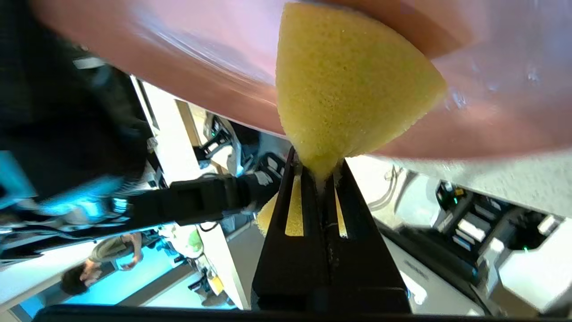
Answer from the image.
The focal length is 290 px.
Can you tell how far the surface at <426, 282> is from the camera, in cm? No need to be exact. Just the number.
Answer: 41
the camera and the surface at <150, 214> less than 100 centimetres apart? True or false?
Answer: true
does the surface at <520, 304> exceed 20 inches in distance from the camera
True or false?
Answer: true
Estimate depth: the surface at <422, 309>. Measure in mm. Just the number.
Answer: 373
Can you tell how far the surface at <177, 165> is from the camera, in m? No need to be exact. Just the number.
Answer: 1.37
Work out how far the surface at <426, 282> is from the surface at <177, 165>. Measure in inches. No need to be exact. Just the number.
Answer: 48
